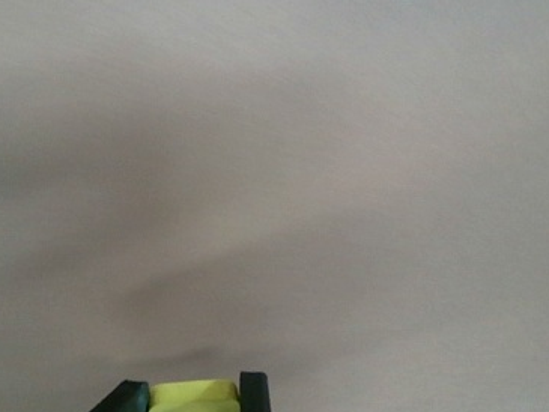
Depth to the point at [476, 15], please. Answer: 0.17 metres.
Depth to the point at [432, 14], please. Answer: 0.17 metres.
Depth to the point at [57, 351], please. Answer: 0.18 metres.
